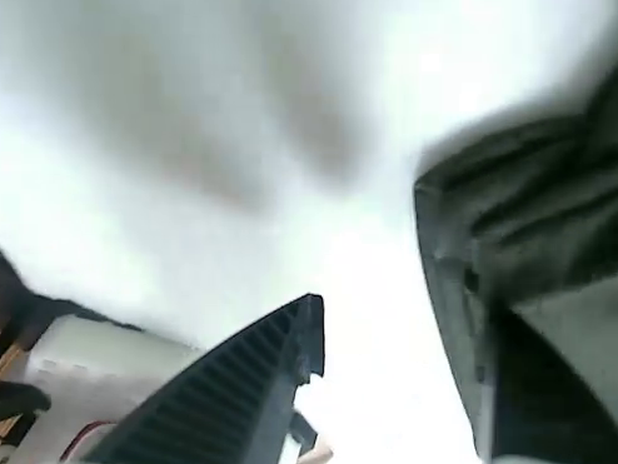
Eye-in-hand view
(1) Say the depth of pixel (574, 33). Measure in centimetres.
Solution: 9.2 centimetres
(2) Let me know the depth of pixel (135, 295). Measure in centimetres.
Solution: 17.5 centimetres
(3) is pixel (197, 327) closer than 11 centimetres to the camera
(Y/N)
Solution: N
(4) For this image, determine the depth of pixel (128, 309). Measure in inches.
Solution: 7.1 inches
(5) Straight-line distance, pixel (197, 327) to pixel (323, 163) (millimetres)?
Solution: 80 millimetres
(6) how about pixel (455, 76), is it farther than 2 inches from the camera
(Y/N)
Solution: Y
